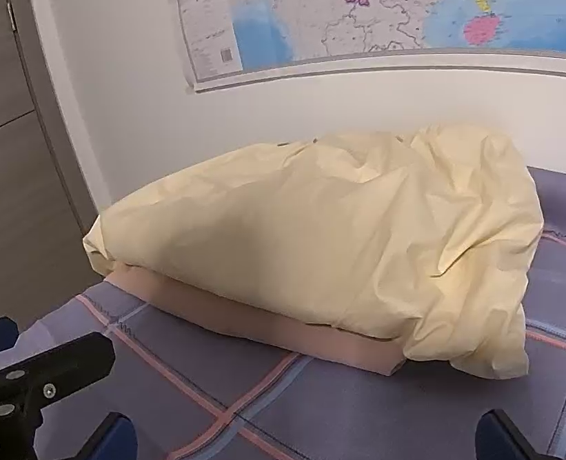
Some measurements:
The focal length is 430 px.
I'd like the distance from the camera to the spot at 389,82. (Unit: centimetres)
Around 38.3 centimetres.
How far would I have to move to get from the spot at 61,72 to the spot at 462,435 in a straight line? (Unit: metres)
Around 1.236 metres.
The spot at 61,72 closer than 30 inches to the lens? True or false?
False.
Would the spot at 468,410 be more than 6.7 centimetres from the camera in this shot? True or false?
True.
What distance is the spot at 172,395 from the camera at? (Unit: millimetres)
Around 219 millimetres.
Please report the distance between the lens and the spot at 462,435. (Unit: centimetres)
Around 15.7 centimetres.
